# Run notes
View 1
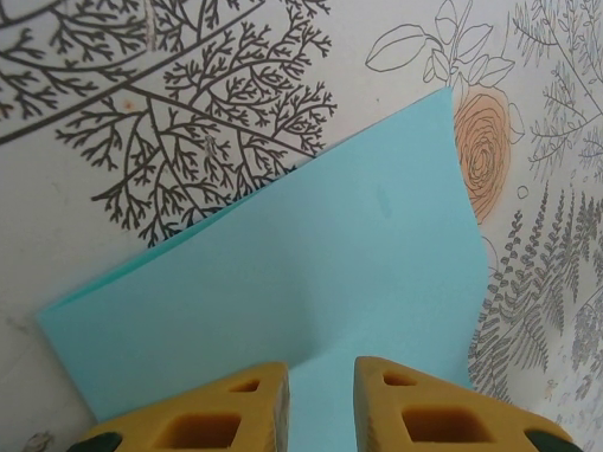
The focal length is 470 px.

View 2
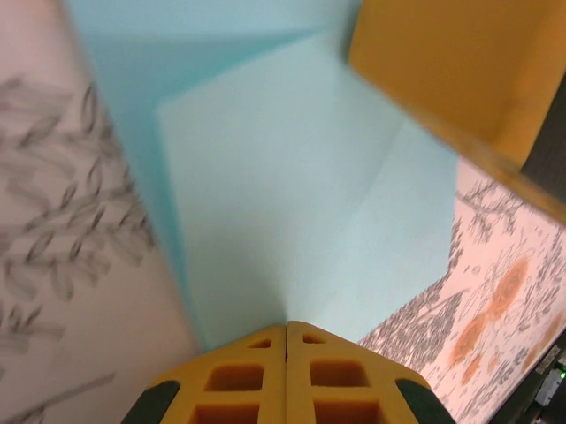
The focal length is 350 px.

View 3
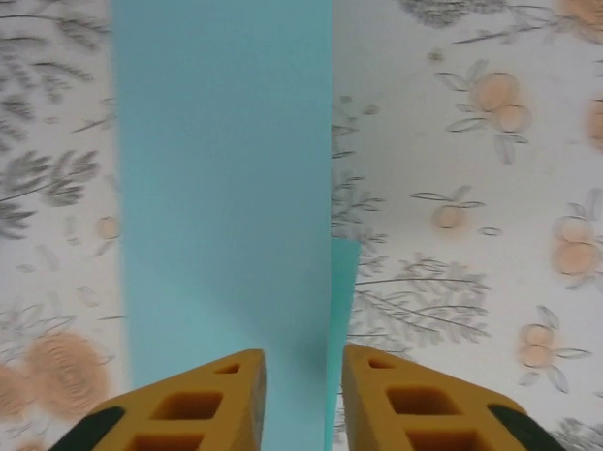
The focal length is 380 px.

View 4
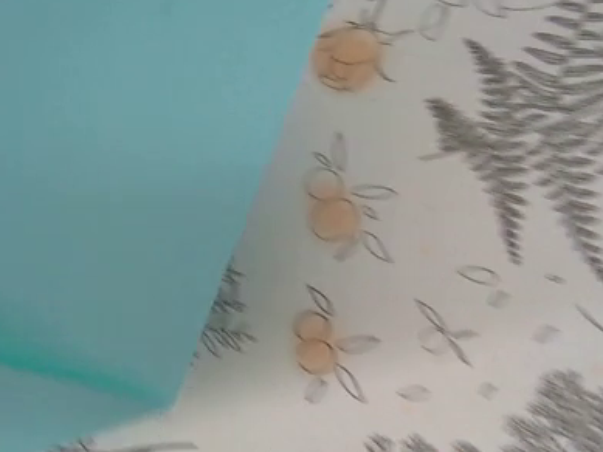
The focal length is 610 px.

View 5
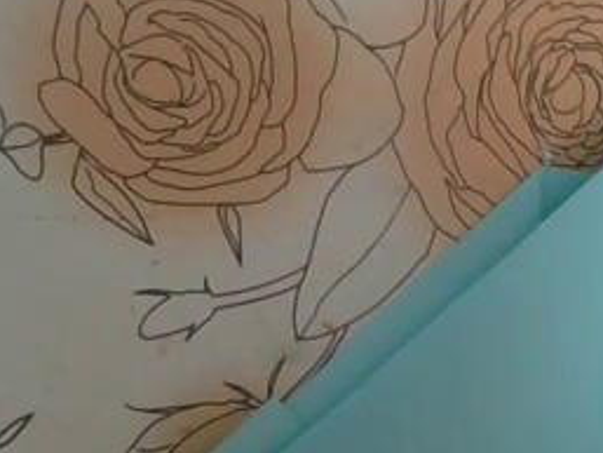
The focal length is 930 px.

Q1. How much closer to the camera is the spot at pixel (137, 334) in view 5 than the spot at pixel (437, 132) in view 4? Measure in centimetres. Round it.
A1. 8 cm

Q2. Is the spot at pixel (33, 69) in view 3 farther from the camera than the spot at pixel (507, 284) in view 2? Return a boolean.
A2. false

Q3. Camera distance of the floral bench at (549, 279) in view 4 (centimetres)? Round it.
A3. roughly 17 cm

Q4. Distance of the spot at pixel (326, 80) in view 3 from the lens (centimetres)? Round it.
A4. roughly 13 cm

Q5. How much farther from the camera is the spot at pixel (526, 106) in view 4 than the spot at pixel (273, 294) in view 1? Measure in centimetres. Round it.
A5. 8 cm

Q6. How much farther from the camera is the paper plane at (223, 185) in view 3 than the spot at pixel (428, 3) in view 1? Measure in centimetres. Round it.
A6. 4 cm

